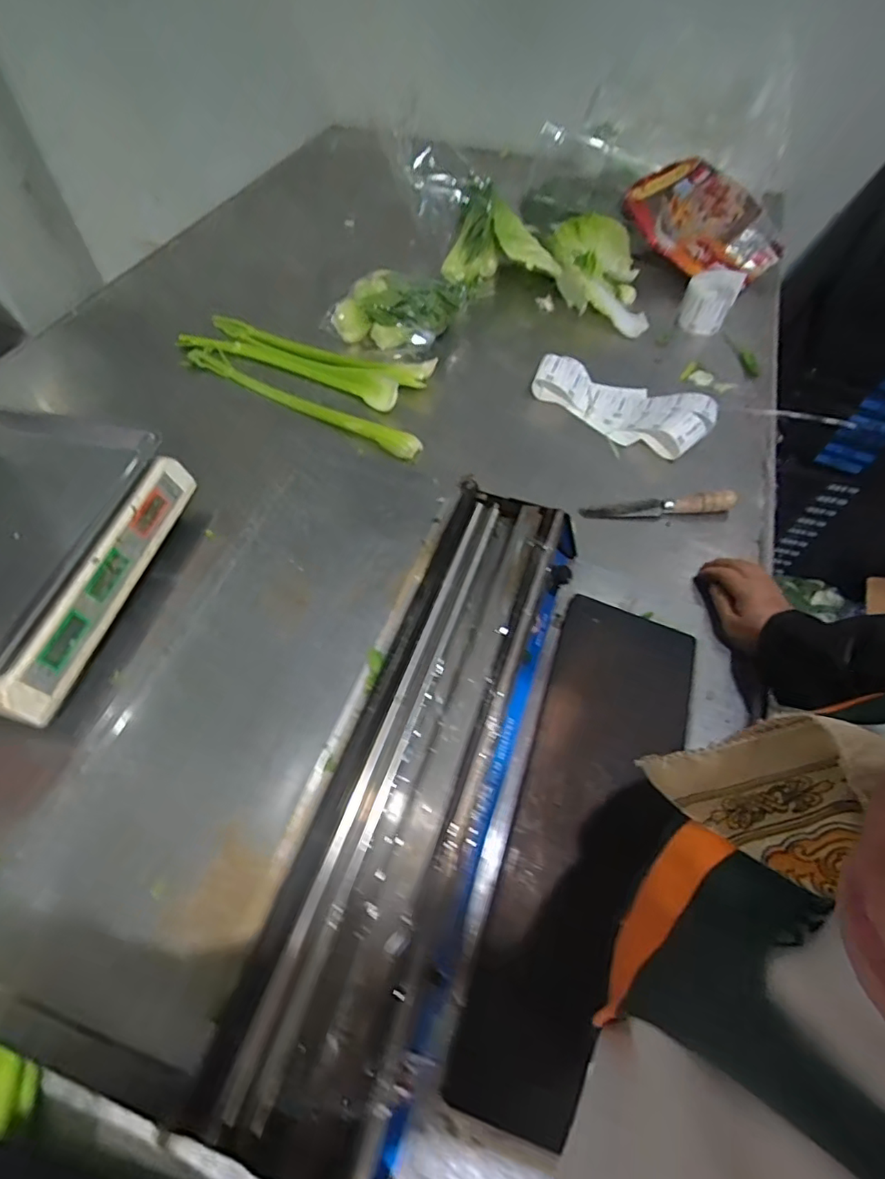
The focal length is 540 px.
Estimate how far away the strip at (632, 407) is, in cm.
85.4
